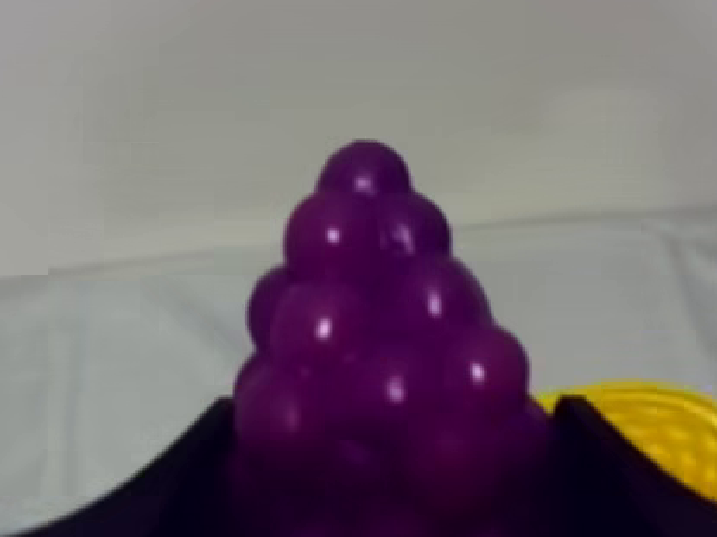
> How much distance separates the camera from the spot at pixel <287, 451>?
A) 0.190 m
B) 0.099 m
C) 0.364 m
B
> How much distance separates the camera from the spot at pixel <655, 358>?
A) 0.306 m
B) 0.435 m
B
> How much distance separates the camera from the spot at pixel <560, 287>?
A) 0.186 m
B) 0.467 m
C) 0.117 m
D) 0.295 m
B
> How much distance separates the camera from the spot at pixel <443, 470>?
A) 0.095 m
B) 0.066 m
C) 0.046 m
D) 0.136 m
A
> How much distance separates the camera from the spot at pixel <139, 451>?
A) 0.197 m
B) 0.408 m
B
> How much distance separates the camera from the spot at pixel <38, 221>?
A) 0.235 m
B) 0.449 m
B
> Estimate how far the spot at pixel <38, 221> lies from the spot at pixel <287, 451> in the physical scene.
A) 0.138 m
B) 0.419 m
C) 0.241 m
B
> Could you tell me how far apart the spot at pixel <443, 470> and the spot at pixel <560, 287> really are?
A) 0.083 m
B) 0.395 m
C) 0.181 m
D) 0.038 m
B
